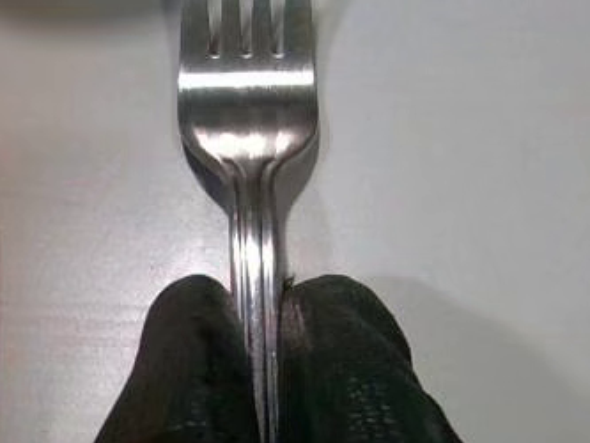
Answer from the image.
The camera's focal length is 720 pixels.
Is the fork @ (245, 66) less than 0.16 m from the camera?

yes

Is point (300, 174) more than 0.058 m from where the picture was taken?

yes

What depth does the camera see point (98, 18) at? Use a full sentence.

From the viewpoint of this photo, point (98, 18) is 0.134 m away.

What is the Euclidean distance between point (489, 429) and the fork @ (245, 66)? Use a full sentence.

The distance separating point (489, 429) and the fork @ (245, 66) is roughly 0.069 m.

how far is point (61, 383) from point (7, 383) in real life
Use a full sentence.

Point (7, 383) and point (61, 383) sit about 0.008 m from each other.

